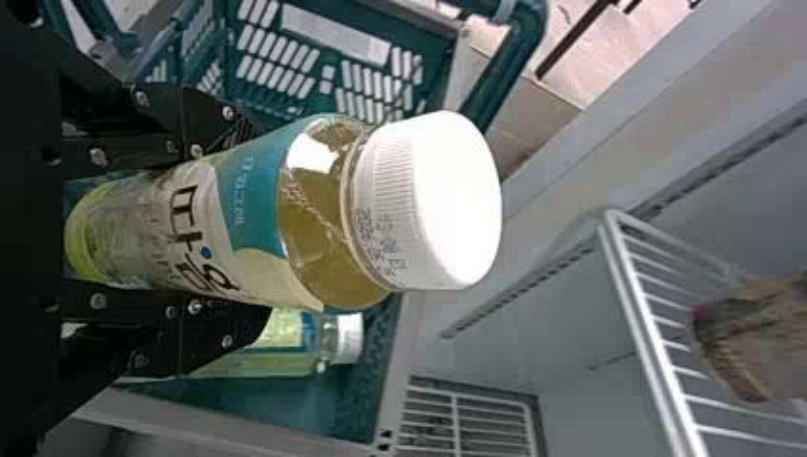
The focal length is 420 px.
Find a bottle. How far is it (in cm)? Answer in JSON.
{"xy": [339, 214], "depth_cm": 9.4}
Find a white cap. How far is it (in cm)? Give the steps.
Location: (427, 191)
Endpoints: (426, 115), (426, 288)
Apparent span = 288 - 115 = 173 px
Real span ≈ 3.8 cm
Depth = focal length × real span / apparent span = 420 × 3.8 / 173 = 9.2 cm
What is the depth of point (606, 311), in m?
0.487
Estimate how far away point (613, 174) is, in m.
0.304
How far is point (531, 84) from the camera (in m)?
1.094
